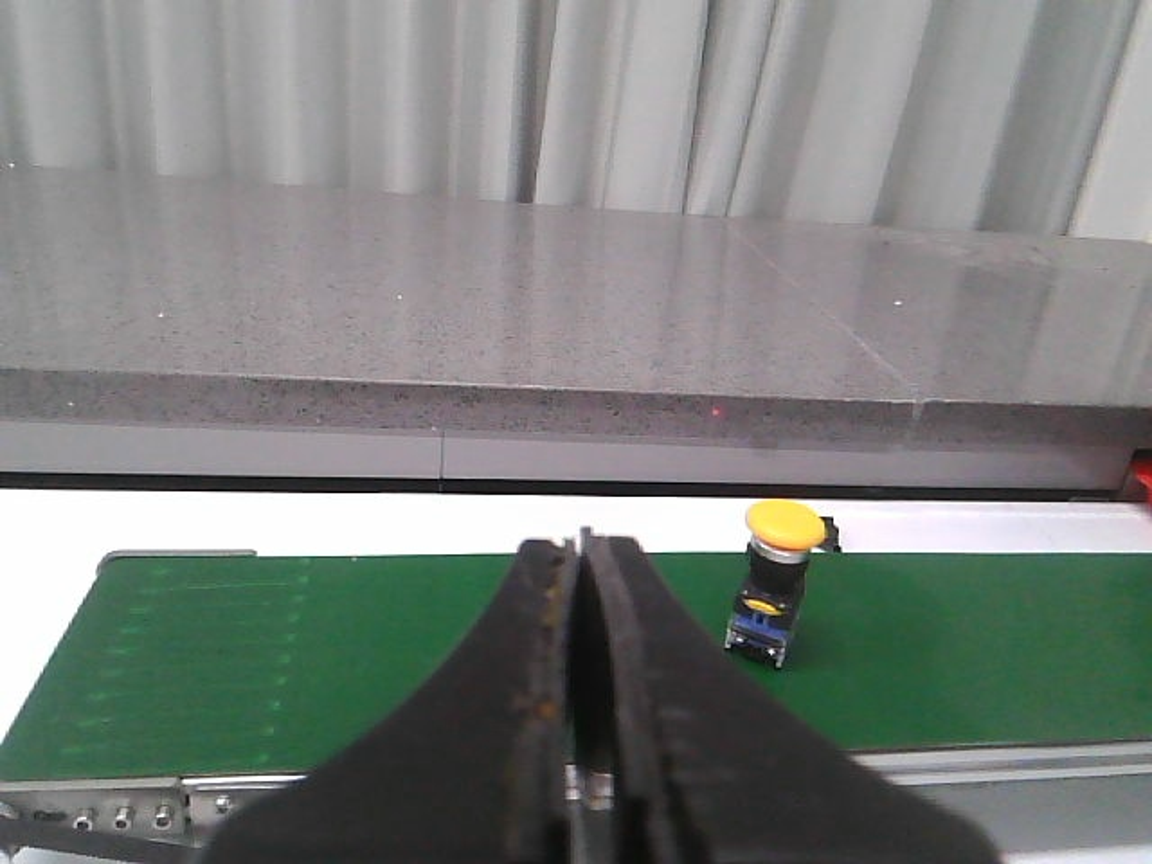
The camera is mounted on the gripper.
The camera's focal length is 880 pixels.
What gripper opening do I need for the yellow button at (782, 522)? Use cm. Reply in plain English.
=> The yellow button at (782, 522) is approximately 3.5 centimeters in width.
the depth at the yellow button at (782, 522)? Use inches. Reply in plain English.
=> The yellow button at (782, 522) has a depth from the camera of 16.3 inches.
